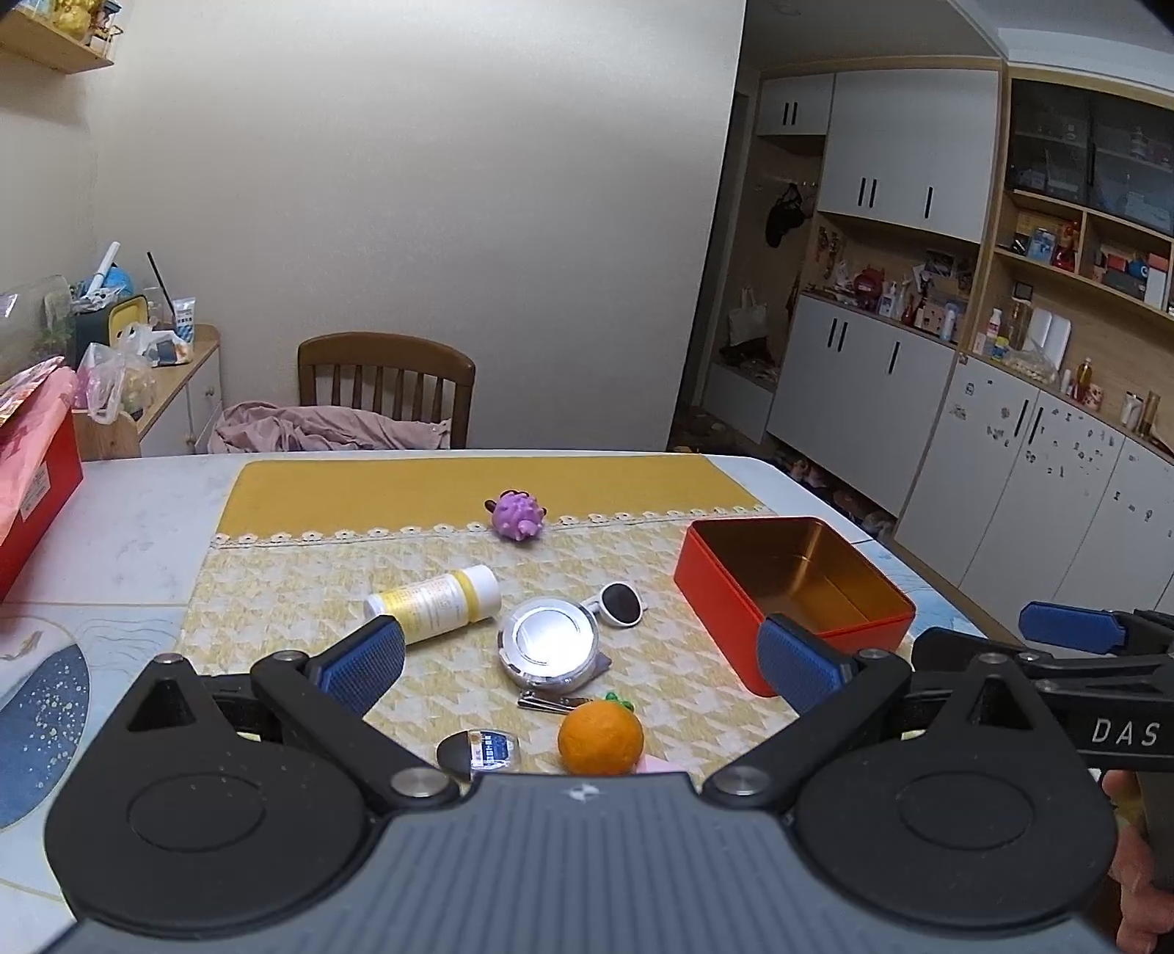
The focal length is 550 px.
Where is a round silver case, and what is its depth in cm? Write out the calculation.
Pixel: (549, 641)
Edge pixels: (499, 635), (599, 655)
Span in pixels = √((599 − 499)² + (655 − 635)²) = 102 px
True span ≈ 7.6 cm
Depth = focal length × true span / span in pixels = 550 × 7.6 / 102 = 41.0 cm
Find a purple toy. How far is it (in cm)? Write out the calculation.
Pixel: (518, 516)
Edge pixels: (508, 489), (526, 542)
Span in pixels = √((526 − 508)² + (542 − 489)²) = 56 px
True span ≈ 5.6 cm
Depth = focal length × true span / span in pixels = 550 × 5.6 / 56 = 55.0 cm
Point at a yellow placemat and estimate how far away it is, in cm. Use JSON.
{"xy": [441, 485], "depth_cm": 64.6}
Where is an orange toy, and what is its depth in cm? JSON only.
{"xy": [600, 738], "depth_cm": 30.9}
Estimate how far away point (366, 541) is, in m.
0.521
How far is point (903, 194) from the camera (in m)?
1.897
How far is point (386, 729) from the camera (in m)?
0.332
